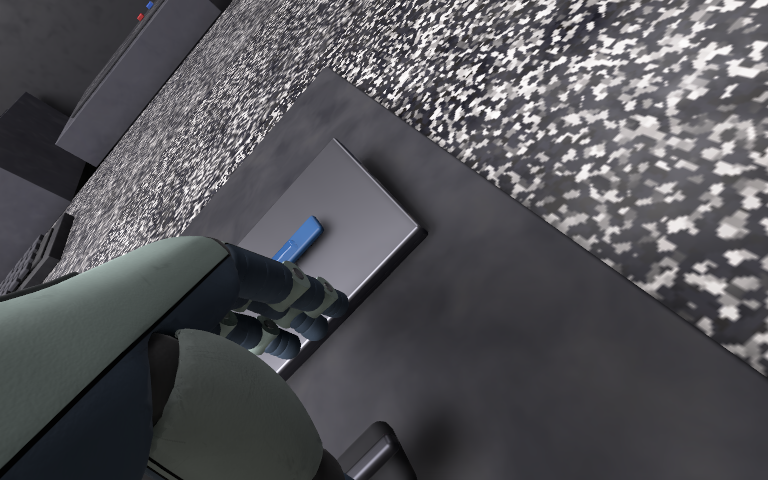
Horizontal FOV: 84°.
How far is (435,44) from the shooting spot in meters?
0.323

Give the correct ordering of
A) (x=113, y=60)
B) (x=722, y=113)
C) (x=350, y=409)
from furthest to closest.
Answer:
(x=113, y=60) → (x=350, y=409) → (x=722, y=113)

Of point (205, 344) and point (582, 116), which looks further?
point (582, 116)

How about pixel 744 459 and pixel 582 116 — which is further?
pixel 582 116

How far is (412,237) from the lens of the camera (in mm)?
216

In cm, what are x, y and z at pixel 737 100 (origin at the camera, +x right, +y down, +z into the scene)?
(13.4, -5.3, 16.1)

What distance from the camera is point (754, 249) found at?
5.34 inches

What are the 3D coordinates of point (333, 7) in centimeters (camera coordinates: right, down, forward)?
(-6.2, -28.4, 52.0)

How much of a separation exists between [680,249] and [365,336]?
13.9cm

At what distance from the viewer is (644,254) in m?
0.156

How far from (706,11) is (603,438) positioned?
0.615ft

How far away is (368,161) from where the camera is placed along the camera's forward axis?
0.292m

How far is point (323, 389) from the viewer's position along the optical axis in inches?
8.51

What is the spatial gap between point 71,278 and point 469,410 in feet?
0.446

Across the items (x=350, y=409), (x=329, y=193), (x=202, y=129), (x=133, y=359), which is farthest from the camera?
(x=202, y=129)

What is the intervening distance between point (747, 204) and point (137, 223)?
0.665 metres

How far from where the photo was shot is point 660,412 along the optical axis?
126 mm

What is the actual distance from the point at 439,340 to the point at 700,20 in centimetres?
18.2

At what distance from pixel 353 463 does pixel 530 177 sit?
0.147 metres

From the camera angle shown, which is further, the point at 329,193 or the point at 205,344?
the point at 329,193

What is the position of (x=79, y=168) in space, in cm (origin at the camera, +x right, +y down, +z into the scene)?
(-89.7, -21.1, 125.6)

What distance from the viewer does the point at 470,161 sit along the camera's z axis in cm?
23.7

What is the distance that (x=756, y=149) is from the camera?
5.87 inches
